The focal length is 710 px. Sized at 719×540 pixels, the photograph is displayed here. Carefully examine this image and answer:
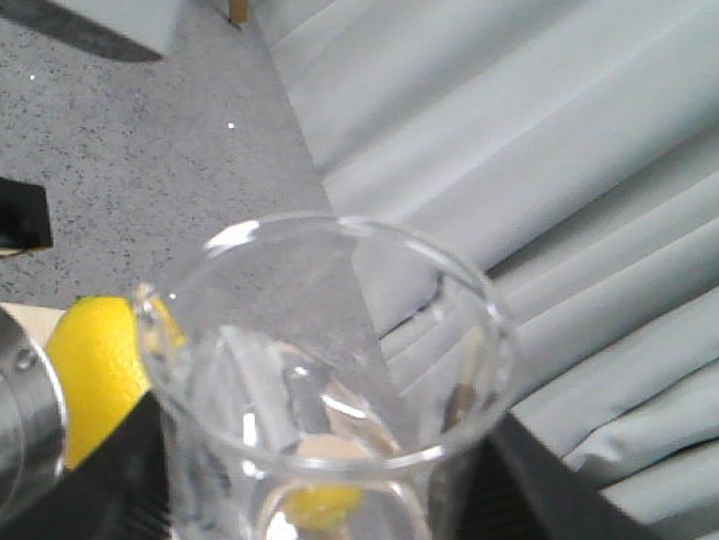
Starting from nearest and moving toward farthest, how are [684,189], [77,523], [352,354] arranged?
1. [77,523]
2. [352,354]
3. [684,189]

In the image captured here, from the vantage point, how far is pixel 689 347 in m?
0.513

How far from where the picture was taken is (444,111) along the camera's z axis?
0.722m

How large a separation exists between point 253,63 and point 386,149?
0.576 ft

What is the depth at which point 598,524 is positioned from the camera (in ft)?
0.256

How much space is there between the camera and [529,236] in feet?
2.062

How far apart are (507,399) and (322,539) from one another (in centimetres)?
3.0

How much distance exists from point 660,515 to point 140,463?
1.650ft

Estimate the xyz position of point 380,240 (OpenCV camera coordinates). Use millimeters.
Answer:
(3, -4, 104)

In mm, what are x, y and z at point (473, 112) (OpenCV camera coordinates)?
(112, -155, 704)

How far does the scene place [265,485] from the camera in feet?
0.277

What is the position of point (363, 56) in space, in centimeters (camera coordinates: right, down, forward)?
(0.4, -22.5, 74.4)

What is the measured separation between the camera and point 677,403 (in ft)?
1.678

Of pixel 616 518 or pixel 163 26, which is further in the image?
pixel 163 26

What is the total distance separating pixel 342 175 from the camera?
0.748m

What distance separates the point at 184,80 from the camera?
0.611 metres

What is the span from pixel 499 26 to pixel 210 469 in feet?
2.207

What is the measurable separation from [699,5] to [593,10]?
0.107m

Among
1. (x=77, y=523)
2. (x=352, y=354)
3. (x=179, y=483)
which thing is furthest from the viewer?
(x=352, y=354)

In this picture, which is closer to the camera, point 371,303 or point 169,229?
point 371,303

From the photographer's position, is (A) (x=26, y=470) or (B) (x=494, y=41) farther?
(B) (x=494, y=41)

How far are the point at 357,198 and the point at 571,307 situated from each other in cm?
25.3

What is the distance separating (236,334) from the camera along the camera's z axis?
109mm
